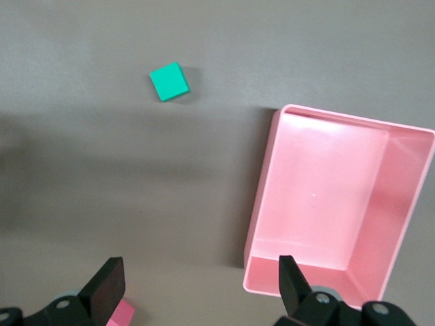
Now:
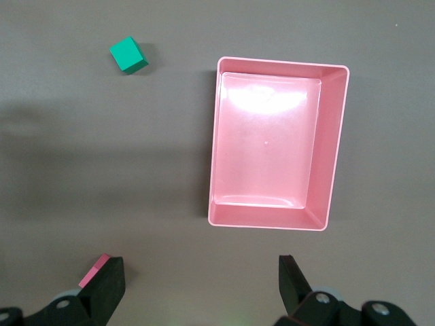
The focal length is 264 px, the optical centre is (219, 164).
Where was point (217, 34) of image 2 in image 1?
[277, 65]
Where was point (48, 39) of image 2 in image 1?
[77, 50]
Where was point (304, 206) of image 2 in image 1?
[345, 268]
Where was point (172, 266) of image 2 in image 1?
[189, 314]
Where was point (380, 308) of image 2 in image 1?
on the gripper
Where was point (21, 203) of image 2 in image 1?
[29, 229]
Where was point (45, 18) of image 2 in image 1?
[76, 26]
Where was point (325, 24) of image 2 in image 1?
[407, 67]
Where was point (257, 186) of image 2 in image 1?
[297, 240]
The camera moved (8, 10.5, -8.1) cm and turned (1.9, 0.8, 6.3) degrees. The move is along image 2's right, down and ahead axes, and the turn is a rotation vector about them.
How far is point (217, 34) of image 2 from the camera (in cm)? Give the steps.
In image 1: (277, 65)
Lens distortion: small
Corrected for the turn = (277, 65) rotated by (-1.9, -0.8, -6.3) degrees = (262, 70)
Parallax in x = 262 - 217 = 45 px
Pixels from centre = 262 - 219 = 43 px
Depth = (focal length × move right - pixels from centre × move ahead) / parallax = (264 × 8 - 43 × (-8.1)) / 45 = (2112 - (-348.3)) / 45 = 2460.3 / 45 = 54.7 cm
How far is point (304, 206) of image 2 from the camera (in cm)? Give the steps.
In image 1: (345, 268)
Lens distortion: small
Corrected for the turn = (345, 268) rotated by (-1.9, -0.8, -6.3) degrees = (353, 263)
Parallax in y = 263 - 206 = 57 px
Pixels from centre = 263 - 164 = 99 px
Depth = (focal length × move down - pixels from centre × move ahead) / parallax = (264 × 10.5 - 99 × (-8.1)) / 57 = (2772 - (-801.9)) / 57 = 3573.9 / 57 = 62.7 cm
